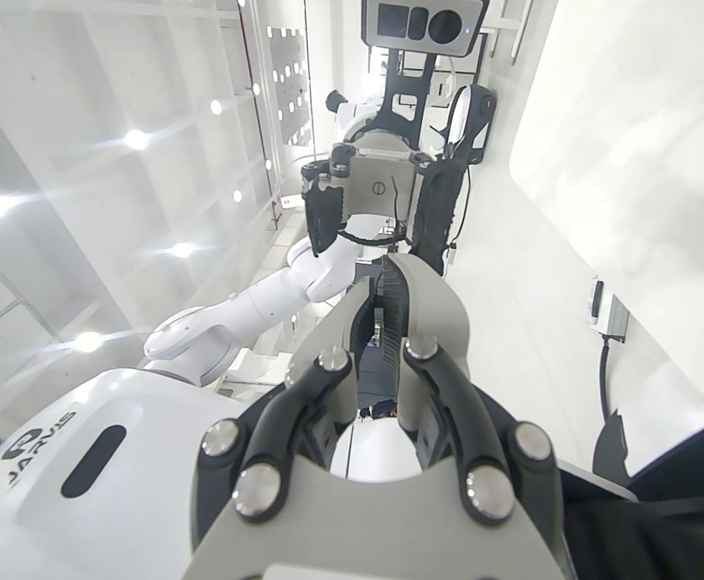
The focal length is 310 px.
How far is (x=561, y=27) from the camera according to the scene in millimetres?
412

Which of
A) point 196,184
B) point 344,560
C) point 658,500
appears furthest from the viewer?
point 196,184

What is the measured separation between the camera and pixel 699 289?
0.209 meters

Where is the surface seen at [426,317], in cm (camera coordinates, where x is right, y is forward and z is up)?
(2.5, 9.9, -0.9)

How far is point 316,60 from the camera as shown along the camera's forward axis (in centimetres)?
612.2

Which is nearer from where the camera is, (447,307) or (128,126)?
(447,307)

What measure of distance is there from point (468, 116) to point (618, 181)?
9.063ft

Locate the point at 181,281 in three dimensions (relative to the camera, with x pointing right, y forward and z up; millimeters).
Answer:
(-2806, 5386, 174)

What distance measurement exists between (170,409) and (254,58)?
7788mm

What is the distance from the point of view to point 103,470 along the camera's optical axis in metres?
0.351

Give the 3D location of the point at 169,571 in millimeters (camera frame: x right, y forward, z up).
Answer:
(-162, 309, -252)

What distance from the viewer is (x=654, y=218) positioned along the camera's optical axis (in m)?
0.248

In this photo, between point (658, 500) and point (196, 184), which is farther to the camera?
point (196, 184)

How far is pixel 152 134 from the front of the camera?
4.576 metres

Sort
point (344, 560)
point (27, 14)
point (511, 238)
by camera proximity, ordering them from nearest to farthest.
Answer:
point (344, 560) < point (511, 238) < point (27, 14)

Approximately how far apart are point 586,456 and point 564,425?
16.0 centimetres

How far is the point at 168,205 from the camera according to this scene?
16.277ft

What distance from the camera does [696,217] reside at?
0.212 meters

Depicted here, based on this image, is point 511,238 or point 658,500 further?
point 511,238

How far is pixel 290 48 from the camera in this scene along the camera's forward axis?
243.57 inches

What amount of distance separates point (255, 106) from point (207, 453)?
7.947 m

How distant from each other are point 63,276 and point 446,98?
5096 millimetres

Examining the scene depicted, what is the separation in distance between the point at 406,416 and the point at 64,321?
543.4 cm
